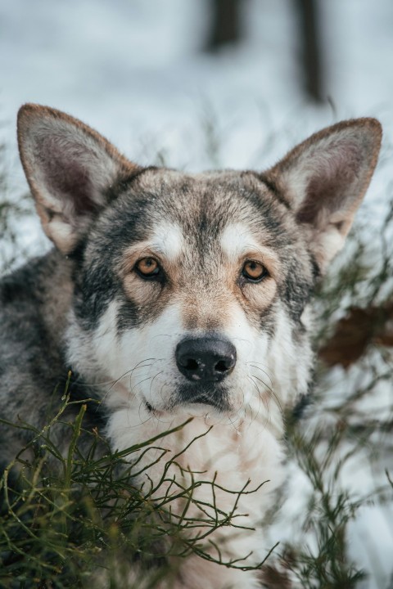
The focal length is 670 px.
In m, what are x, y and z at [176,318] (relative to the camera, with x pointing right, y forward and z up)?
(-0.08, 2.81, -0.10)

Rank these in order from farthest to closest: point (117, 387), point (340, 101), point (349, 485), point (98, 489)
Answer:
point (340, 101)
point (349, 485)
point (117, 387)
point (98, 489)

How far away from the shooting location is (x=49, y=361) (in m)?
3.26

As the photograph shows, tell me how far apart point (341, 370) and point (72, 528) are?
2838mm

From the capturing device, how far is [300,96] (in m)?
11.7

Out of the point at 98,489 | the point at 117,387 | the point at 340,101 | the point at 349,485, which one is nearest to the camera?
the point at 98,489

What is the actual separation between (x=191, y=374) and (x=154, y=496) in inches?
25.7

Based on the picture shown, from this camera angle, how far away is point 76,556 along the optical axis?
2396mm

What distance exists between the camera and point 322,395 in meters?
4.77

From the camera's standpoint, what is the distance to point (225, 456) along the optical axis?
313cm

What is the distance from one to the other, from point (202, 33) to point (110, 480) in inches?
501

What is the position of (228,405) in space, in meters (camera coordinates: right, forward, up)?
(0.14, 2.82, -0.47)

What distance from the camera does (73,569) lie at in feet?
7.47

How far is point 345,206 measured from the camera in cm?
359

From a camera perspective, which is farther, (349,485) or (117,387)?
(349,485)

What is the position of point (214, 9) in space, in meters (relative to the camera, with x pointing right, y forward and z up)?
(0.37, 13.63, 5.80)

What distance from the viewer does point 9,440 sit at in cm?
312

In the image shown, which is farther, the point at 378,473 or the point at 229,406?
the point at 378,473

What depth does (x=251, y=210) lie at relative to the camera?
11.0ft

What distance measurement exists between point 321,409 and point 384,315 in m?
0.81

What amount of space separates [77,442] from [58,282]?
0.86 meters

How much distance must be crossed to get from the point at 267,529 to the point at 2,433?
57.7 inches

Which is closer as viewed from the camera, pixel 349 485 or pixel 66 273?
pixel 66 273
